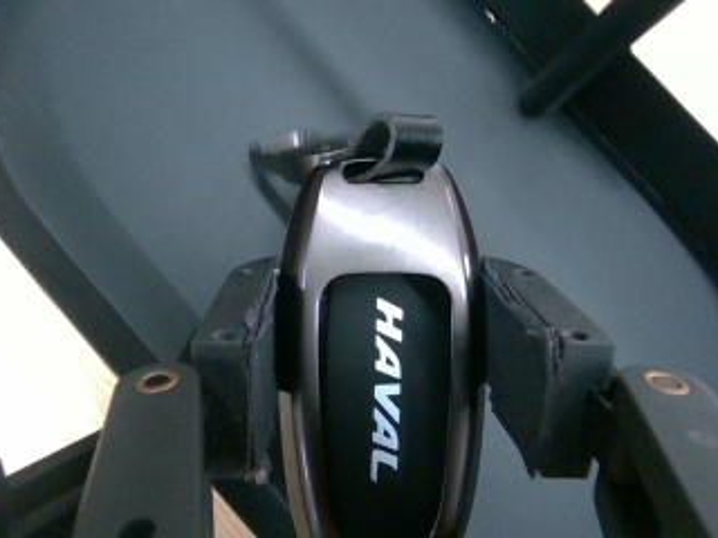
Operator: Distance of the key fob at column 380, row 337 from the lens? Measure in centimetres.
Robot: 8 cm
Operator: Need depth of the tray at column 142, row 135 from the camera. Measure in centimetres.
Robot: 15 cm
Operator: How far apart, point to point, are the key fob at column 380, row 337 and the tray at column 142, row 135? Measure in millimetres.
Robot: 109 mm
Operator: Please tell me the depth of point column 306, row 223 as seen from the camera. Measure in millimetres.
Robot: 81 mm
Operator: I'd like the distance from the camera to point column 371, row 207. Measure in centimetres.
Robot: 8 cm
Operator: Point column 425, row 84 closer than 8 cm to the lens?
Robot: No
